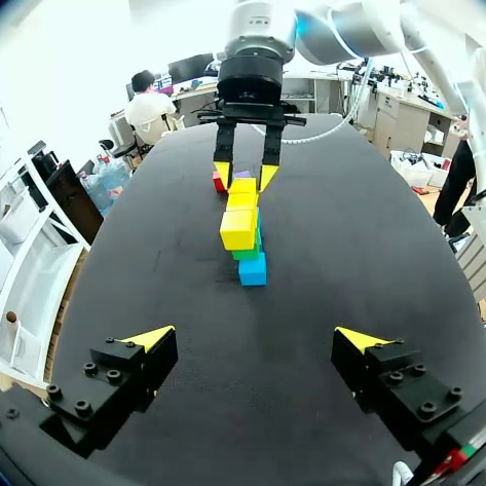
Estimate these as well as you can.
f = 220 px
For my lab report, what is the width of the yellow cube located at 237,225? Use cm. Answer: 3.4
